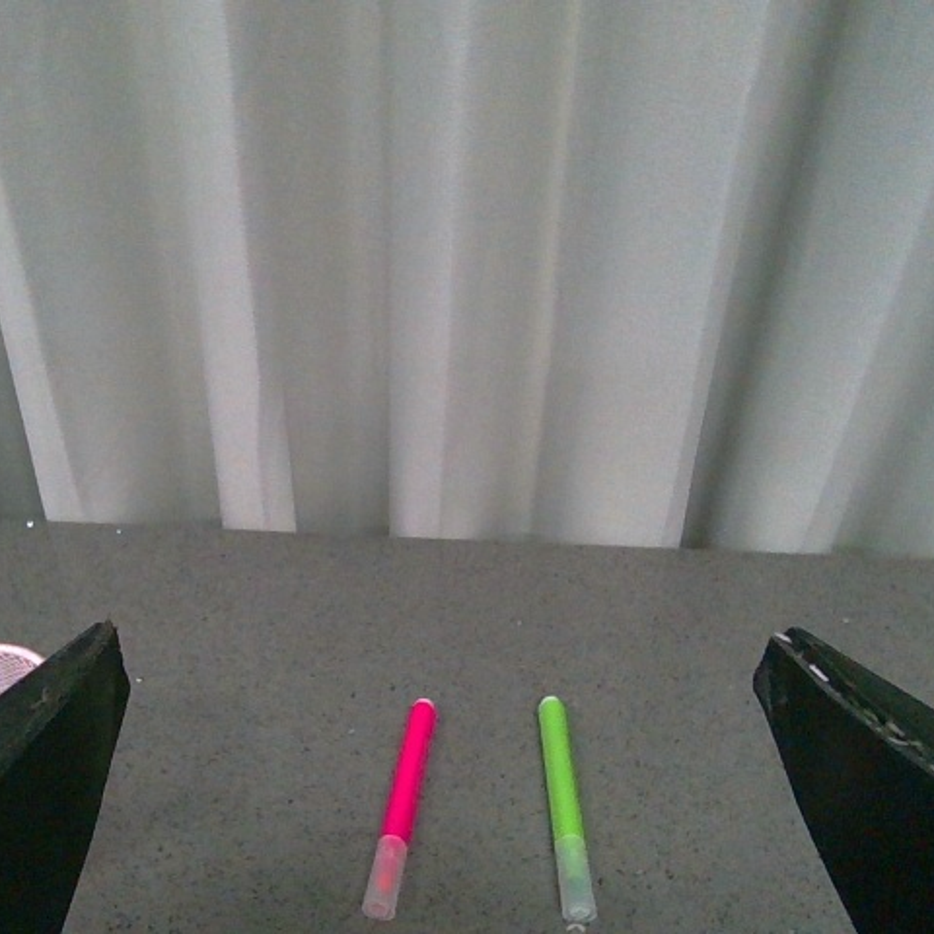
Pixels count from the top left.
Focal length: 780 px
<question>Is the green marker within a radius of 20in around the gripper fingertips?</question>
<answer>yep</answer>
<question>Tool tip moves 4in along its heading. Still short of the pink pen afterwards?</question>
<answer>yep</answer>
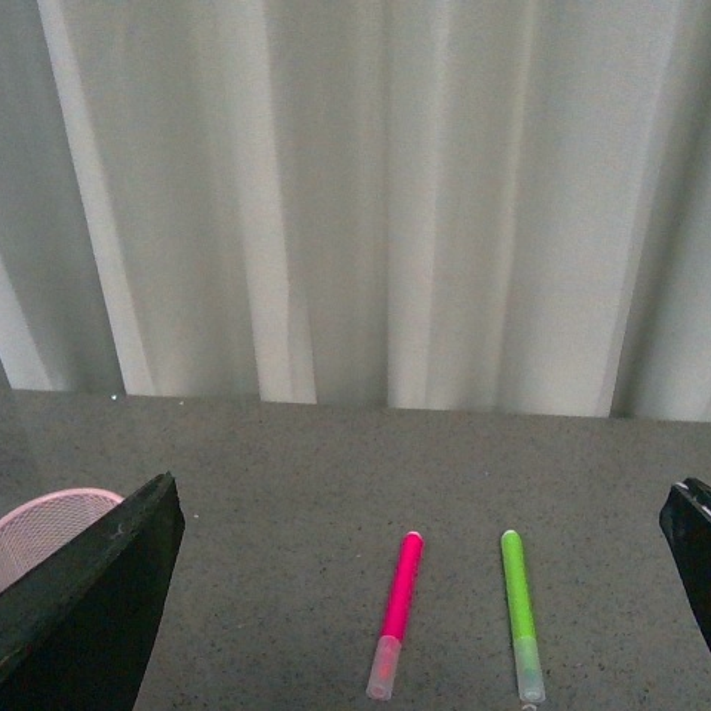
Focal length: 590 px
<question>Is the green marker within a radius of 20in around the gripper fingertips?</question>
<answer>yep</answer>
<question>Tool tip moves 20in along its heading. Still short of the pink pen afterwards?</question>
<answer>nope</answer>
